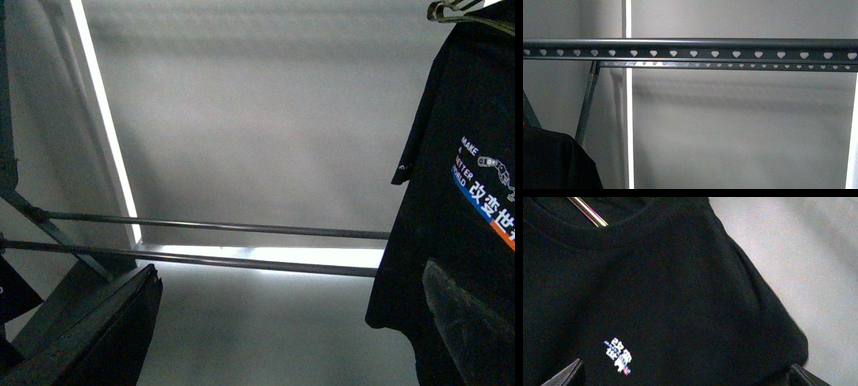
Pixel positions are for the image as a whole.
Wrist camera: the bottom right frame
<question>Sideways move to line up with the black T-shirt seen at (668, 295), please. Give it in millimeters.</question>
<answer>left by 4 millimeters</answer>
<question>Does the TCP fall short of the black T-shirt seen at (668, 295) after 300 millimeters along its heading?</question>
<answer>no</answer>
